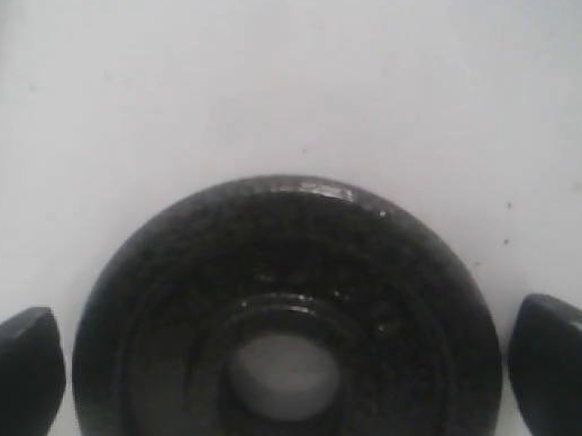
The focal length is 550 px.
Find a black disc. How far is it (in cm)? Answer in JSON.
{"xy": [315, 260], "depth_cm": 12.0}
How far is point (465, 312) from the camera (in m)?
0.120
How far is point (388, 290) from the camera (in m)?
0.120
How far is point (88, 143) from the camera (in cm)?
13.3
